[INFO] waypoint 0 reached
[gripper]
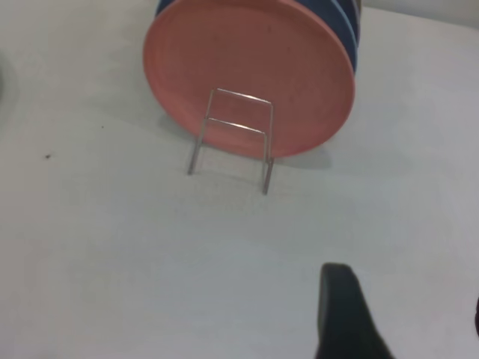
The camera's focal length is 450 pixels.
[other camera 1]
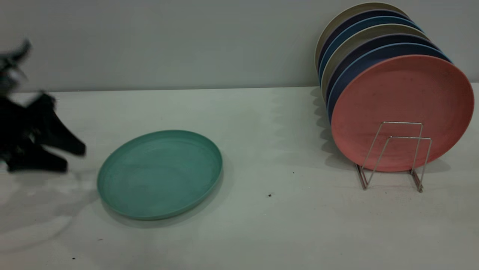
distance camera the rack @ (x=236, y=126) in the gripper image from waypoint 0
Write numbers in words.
five hundred six millimetres
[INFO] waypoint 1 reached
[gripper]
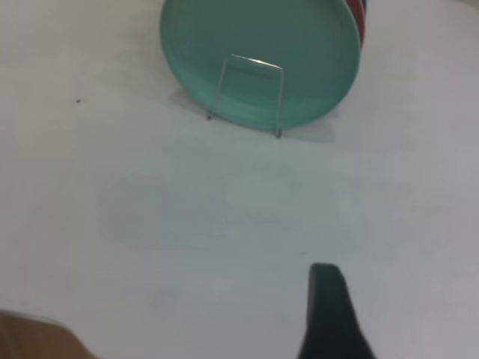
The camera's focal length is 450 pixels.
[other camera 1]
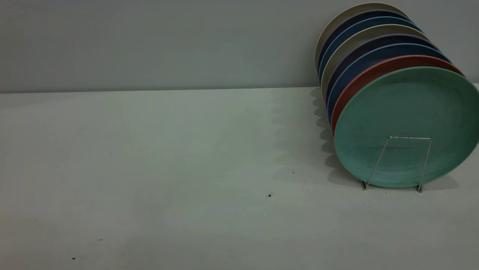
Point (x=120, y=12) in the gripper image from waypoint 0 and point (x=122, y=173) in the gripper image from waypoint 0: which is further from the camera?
point (x=120, y=12) in the gripper image from waypoint 0
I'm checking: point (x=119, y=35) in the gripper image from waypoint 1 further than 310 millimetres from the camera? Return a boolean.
true
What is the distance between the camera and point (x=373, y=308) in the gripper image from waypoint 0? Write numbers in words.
four hundred forty-three millimetres
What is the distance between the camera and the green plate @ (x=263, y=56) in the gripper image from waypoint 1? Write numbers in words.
five hundred ten millimetres
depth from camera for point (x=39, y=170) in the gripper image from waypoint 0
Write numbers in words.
four hundred eighty-seven millimetres
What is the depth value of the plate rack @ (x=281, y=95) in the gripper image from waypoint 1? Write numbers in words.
five hundred thirty millimetres
